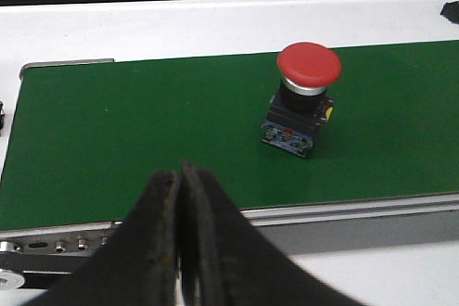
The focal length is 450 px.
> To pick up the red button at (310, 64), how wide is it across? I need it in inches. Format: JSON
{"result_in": 1.5}
